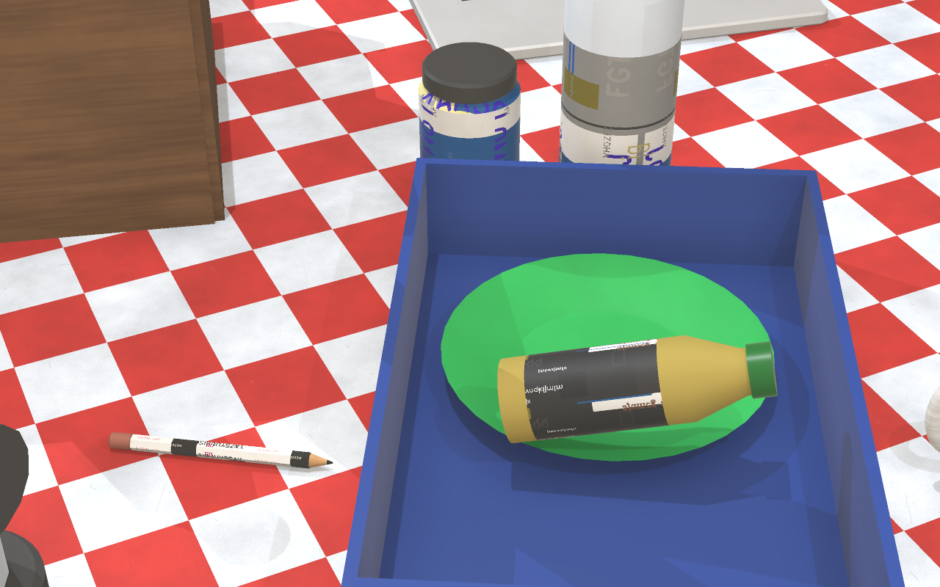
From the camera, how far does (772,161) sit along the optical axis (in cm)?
116.6

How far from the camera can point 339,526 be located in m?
0.86

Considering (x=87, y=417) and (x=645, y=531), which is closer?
(x=645, y=531)

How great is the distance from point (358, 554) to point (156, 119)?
419 millimetres

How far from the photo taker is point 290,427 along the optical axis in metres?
0.93

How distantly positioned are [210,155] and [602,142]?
0.883 ft

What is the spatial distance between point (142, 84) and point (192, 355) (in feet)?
0.61

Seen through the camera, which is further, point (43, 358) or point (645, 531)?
point (43, 358)

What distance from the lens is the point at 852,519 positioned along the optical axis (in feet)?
2.68

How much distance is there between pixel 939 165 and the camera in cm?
116.0

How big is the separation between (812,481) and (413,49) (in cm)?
58.1

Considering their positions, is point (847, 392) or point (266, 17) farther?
point (266, 17)

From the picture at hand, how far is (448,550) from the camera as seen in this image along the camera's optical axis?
840 millimetres

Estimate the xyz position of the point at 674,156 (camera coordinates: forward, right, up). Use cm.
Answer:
(117.1, 15.3, 10.3)

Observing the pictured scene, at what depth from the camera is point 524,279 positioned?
3.323 feet

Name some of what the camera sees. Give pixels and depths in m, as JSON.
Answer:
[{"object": "jar", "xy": [469, 103], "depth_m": 1.051}]

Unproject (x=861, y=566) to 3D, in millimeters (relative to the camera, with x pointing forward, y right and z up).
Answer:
(789, 198, -138)

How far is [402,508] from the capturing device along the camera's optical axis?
2.843 feet
